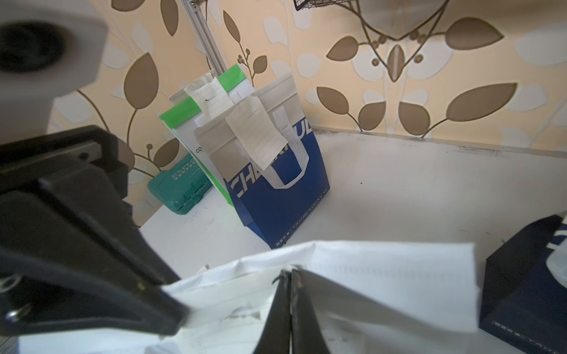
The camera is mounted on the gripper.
the pale cream lined paper receipt at (x=262, y=142) span: 101mm.
the navy bag at (x=274, y=196) observed depth: 377mm.
